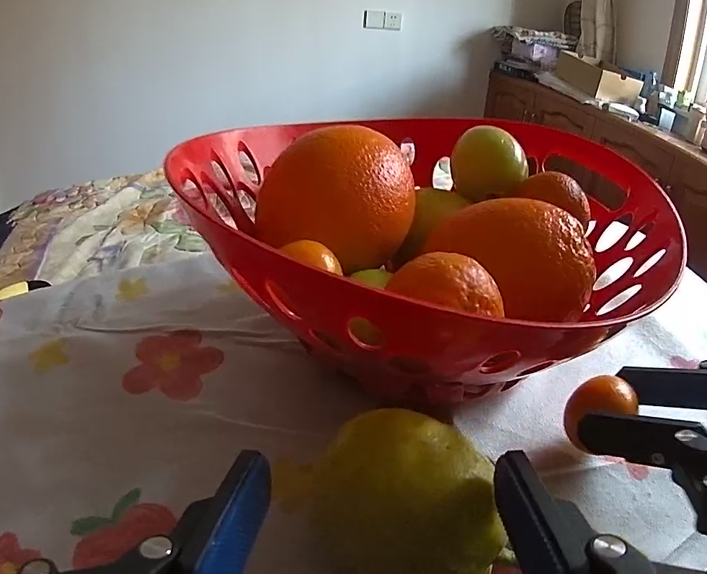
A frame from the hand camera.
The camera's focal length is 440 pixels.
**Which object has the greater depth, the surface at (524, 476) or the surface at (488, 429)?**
the surface at (488, 429)

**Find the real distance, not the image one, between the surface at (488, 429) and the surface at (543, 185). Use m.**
approx. 0.132 metres

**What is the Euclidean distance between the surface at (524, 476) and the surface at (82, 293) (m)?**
approx. 0.287 metres

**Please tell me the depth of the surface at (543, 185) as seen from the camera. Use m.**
approx. 0.221 metres

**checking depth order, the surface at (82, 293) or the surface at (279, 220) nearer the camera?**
the surface at (279, 220)

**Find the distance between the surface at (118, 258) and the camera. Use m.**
approx. 0.804 metres

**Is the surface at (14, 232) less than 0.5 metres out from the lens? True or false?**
false

